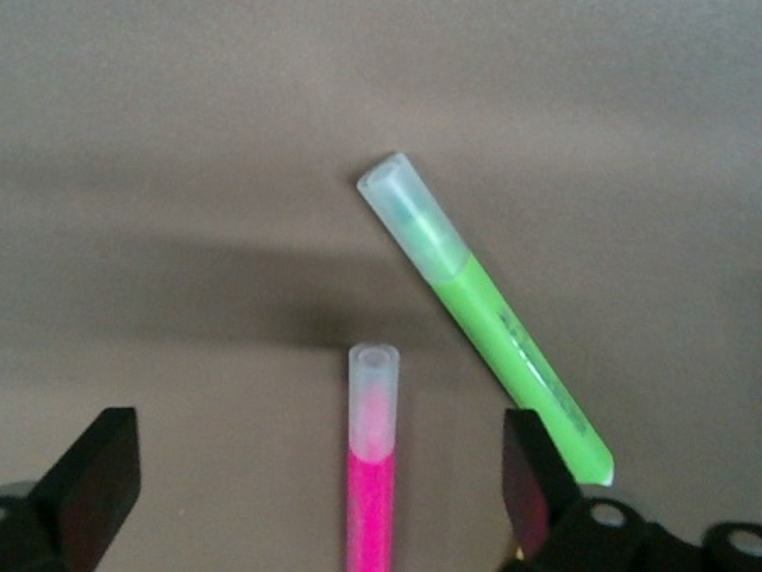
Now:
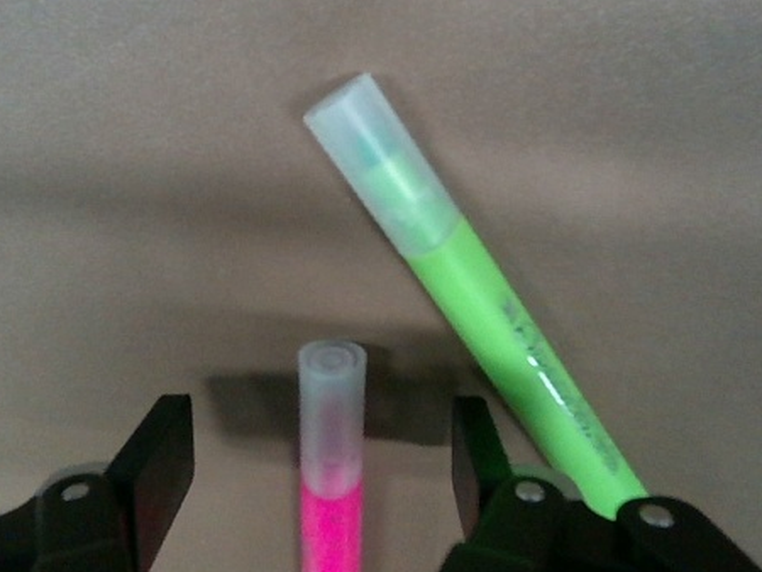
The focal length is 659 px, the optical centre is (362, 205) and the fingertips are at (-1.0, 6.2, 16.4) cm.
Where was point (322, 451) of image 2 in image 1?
[366, 426]
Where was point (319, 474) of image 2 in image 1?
[364, 444]
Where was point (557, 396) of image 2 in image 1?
[540, 379]
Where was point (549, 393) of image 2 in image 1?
[535, 377]
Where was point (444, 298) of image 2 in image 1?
[458, 311]
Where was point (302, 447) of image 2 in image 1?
[350, 423]
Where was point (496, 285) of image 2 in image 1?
[496, 300]
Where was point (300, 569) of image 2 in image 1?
[346, 515]
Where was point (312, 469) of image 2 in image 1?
[358, 440]
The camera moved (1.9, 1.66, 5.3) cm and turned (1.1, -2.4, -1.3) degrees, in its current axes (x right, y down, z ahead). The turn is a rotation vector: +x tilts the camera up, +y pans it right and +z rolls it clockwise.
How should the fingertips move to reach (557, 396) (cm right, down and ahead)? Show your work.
Same point in image 1: (540, 379)
Lens distortion: small
Without the rotation = (540, 379) rotated by (-1.1, 2.4, 1.3) degrees = (567, 399)
Disparity in x = 567 - 557 = 10 px
Pixels from centre = 567 - 362 = 205 px
Depth = (focal length * move right - pixels from centre * move ahead) / disparity = (659 * 1.9 - 205 * 5.3) / 10 = (1252.1 - 1086.5) / 10 = 165.6 / 10 = 16.6 cm
Right of the camera = (x - centre x) * depth / focal length = (557 - 362) * 16.6 / 659 = 4.9 cm
Down from the camera = (y - centre y) * depth / focal length = (396 - 205) * 16.6 / 659 = 4.8 cm
Offset = (right, down, depth) - fingertips = (4.9, 4.8, 16.6) - (-1.0, 6.2, 16.4) = (5.9, -1.4, 0.2) cm
Between the fingers? no
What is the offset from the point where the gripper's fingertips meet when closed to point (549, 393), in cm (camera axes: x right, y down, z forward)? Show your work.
Same point in image 1: (535, 377)
Lens distortion: small
Without the rotation = (535, 377) rotated by (-1.1, 2.4, 1.3) degrees = (562, 397)
Disparity in x = 562 - 549 = 13 px
Pixels from centre = 562 - 362 = 200 px
Depth = (focal length * move right - pixels from centre * move ahead) / disparity = (659 * 1.9 - 200 * 5.3) / 13 = (1252.1 - 1060) / 13 = 192.1 / 13 = 14.8 cm
Right of the camera = (x - centre x) * depth / focal length = (549 - 362) * 14.8 / 659 = 4.2 cm
Down from the camera = (y - centre y) * depth / focal length = (393 - 205) * 14.8 / 659 = 4.2 cm
Offset = (right, down, depth) - fingertips = (4.2, 4.2, 14.8) - (-1.0, 6.2, 16.4) = (5.2, -2.0, -1.6) cm
Between the fingers? no
